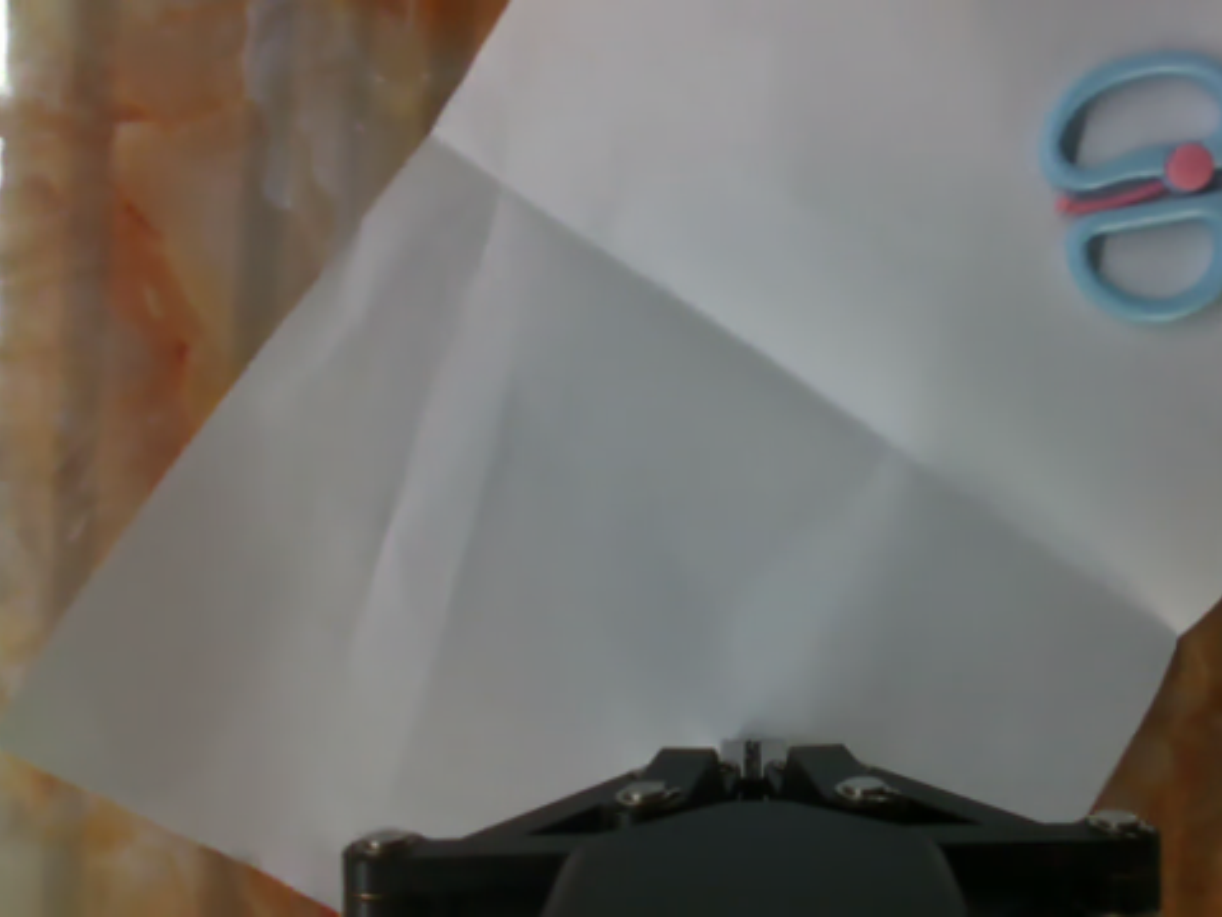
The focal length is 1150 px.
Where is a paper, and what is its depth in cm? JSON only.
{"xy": [693, 459], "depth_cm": 26.8}
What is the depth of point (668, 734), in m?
0.276
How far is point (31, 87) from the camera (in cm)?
25.9
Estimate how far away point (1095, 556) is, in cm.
27.2
